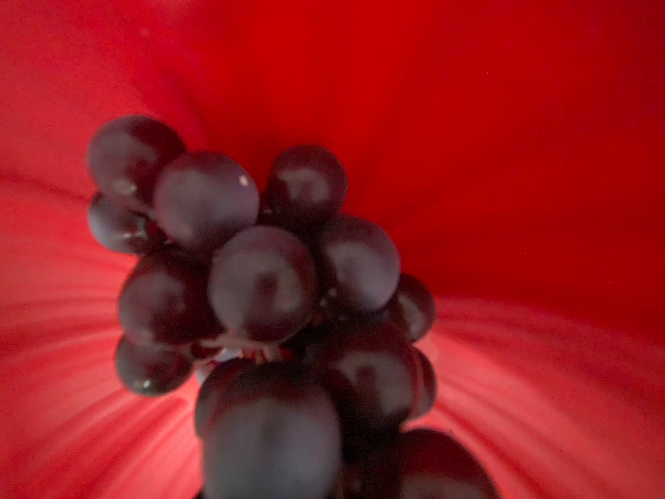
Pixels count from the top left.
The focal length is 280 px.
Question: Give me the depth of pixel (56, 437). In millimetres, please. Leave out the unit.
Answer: 125

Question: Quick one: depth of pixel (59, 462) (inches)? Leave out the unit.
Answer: 5.0

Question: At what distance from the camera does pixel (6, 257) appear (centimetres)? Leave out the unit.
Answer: 8.6

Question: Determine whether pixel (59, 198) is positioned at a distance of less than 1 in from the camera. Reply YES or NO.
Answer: NO

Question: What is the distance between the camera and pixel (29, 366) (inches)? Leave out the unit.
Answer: 4.3

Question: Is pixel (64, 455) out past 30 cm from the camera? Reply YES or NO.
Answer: NO

